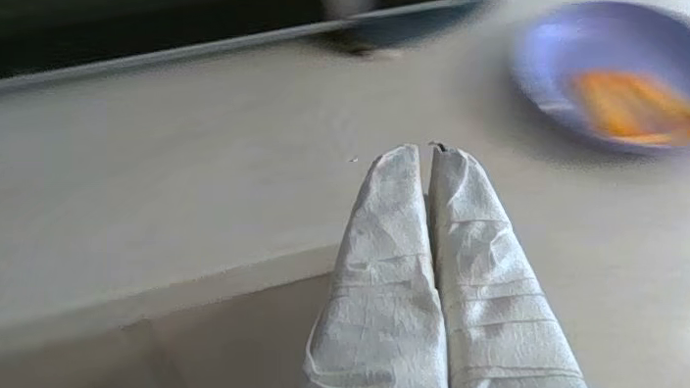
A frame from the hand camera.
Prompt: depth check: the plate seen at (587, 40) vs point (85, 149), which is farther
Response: That would be the plate seen at (587, 40).

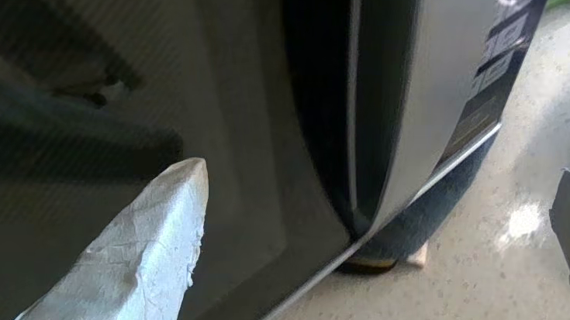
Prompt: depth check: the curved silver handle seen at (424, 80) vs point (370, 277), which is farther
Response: That would be point (370, 277).

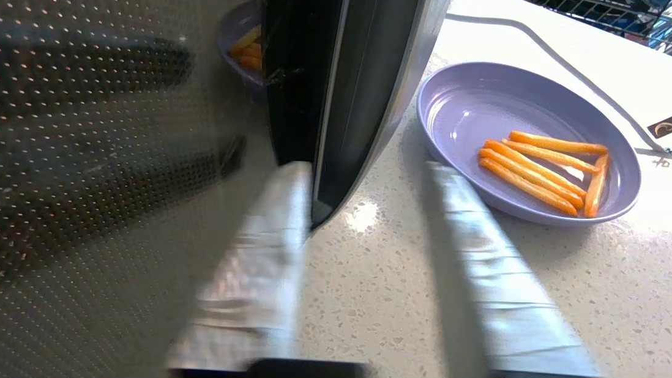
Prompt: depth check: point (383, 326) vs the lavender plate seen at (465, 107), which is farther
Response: That would be the lavender plate seen at (465, 107).

